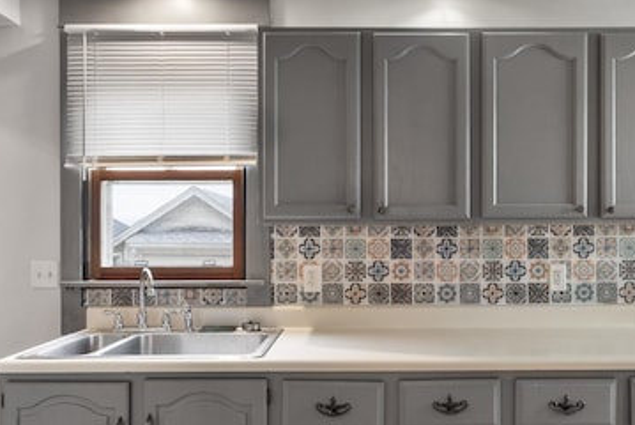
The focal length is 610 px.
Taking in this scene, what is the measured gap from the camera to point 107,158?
8.51ft

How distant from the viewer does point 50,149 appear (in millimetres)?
2672

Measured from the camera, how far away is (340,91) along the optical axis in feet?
7.24

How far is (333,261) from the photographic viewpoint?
251 cm

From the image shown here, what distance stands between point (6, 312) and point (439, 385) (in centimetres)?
185

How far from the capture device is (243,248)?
2591 mm

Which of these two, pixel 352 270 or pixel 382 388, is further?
pixel 352 270

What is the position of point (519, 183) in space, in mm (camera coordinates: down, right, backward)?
(-105, 725, -2124)

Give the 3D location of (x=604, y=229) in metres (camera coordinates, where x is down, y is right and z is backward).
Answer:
(0.07, 1.18, -2.39)

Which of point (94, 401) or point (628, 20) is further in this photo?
point (628, 20)

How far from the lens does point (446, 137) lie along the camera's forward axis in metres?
2.16

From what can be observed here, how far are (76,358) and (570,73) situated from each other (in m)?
1.91

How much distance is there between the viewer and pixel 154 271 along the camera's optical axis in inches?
104

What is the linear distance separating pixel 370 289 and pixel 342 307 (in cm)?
14

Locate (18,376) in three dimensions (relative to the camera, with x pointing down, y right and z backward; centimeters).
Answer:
(51, -92, -200)

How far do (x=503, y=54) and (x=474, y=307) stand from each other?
996 mm

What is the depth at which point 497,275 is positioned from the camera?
243 centimetres

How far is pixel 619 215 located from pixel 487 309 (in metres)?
0.65

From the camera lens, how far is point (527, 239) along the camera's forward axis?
7.96 feet

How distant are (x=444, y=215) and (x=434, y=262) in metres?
0.38

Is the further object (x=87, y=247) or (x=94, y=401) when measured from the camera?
(x=87, y=247)
